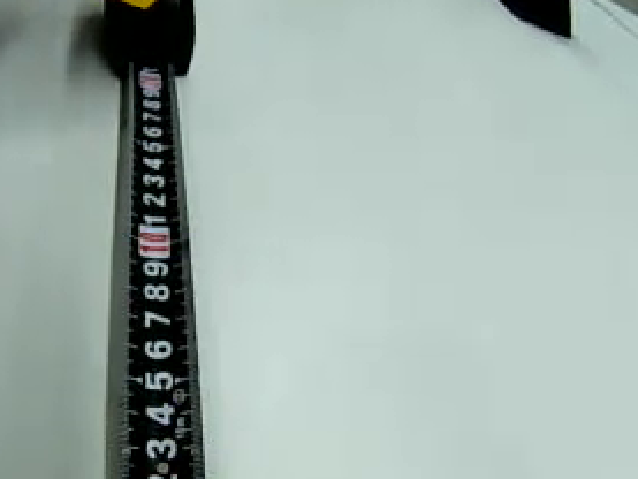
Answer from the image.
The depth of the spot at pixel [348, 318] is 174mm.
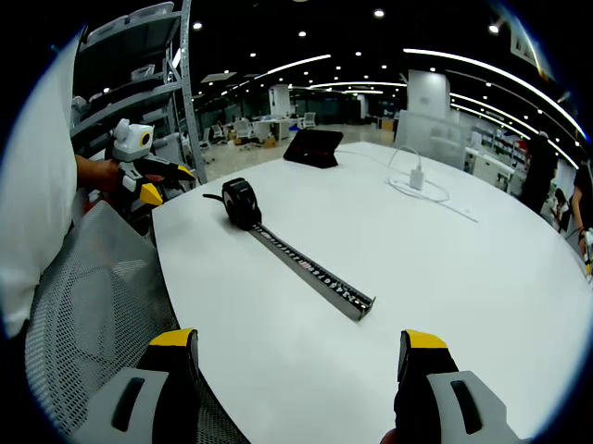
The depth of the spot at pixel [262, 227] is 340mm.
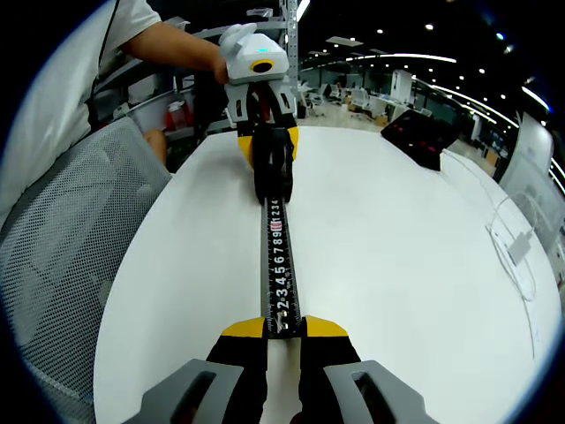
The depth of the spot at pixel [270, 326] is 111mm.
